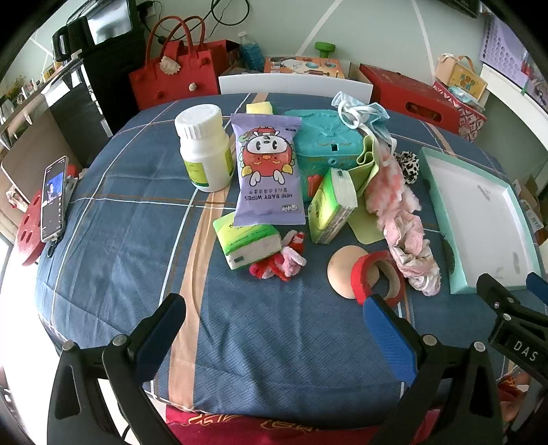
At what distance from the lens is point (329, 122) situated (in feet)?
0.59

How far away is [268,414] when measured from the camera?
0.13 m

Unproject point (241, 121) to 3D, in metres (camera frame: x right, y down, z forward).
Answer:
(-0.027, -0.099, 0.161)

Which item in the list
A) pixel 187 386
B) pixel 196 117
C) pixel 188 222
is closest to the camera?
pixel 187 386

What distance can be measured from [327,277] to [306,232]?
52mm

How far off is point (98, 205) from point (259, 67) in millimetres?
667

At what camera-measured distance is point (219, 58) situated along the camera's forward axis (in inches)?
16.16

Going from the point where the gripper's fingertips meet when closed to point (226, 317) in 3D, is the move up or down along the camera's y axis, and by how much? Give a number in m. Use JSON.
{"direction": "down", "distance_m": 0.037}

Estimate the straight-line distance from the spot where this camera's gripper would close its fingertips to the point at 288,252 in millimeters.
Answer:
49

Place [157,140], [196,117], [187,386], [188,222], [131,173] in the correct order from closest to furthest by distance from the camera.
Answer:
[187,386], [196,117], [188,222], [131,173], [157,140]

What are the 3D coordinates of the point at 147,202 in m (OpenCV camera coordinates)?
(-0.169, -0.045, 0.245)

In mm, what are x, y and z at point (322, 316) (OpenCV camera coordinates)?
(43, 71, 170)

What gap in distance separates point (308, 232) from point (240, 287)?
87mm

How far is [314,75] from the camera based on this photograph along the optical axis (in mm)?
399

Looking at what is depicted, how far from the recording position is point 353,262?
182 mm

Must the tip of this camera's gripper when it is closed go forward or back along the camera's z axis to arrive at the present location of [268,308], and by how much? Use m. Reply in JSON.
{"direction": "forward", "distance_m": 0.045}

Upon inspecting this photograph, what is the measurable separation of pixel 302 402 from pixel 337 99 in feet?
1.07

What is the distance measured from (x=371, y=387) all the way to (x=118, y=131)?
2.169 feet

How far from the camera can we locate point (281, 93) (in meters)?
0.41

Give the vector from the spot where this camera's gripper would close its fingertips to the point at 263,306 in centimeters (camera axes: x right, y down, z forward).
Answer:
(-0.8, 2.8, 4.7)

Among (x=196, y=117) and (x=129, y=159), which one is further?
(x=129, y=159)

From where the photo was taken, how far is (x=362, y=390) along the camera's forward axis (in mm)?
132

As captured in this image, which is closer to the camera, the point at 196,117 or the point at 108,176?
the point at 196,117

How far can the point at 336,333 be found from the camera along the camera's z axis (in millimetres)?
162

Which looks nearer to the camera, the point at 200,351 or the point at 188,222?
the point at 200,351

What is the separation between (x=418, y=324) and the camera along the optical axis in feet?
0.52

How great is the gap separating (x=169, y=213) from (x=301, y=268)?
168mm
